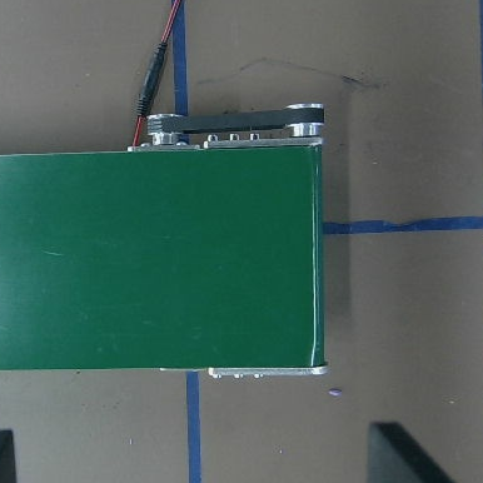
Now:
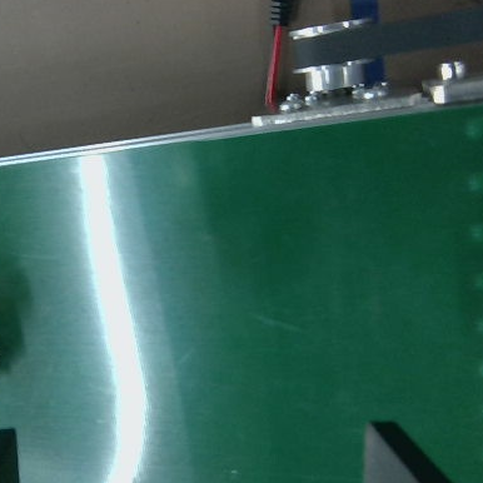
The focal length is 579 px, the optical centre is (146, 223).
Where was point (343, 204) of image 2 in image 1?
[165, 190]
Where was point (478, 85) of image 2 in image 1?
[221, 143]
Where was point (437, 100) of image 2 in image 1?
[205, 147]
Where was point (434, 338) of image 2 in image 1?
[202, 257]
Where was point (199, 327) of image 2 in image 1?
[91, 251]
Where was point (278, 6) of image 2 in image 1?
[141, 106]
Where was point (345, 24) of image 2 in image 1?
[172, 115]
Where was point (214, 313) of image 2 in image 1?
[99, 244]
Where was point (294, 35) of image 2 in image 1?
[149, 117]
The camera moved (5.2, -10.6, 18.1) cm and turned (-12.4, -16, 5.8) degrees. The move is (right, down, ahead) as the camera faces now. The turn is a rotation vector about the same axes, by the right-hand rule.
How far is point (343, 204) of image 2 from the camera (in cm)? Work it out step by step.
In image 1: (165, 190)
Lens distortion: small
Corrected for the turn = (165, 190) rotated by (12.4, 16, -5.8) degrees = (327, 44)
Disparity in y = 44 - 204 = -160 px
Pixels from centre = 44 - 223 = -179 px
Depth = (focal length × move down - pixels from centre × move ahead) / disparity = (579 × (-10.6) - (-179) × 18.1) / (-160) = (-6137.4 - (-3239.9)) / (-160) = -2897.5 / (-160) = 18.1 cm
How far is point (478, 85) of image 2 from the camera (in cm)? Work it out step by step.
In image 1: (221, 143)
Lens distortion: small
Corrected for the turn = (221, 143) rotated by (12.4, 16, -5.8) degrees = (390, -21)
Disparity in y = -21 - 85 = -106 px
Pixels from centre = -21 - 223 = -244 px
Depth = (focal length × move down - pixels from centre × move ahead) / disparity = (579 × (-10.6) - (-244) × 18.1) / (-106) = (-6137.4 - (-4416.4)) / (-106) = -1721 / (-106) = 16.2 cm
